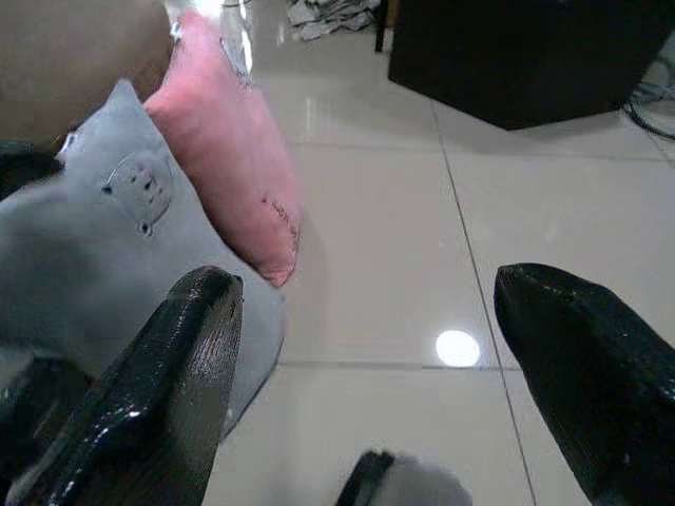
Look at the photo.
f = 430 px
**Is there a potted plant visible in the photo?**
No, there is no potted plant visible in the photo.

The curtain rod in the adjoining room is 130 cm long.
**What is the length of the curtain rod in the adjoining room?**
The curtain rod is 130 cm long.

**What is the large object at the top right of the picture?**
A black, box-like object

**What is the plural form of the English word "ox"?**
The plural form of "ox" is "oxen".

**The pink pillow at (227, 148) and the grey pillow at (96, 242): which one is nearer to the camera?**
grey pillow

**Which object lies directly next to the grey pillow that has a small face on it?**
A pink pillow lies next to the grey pillow.

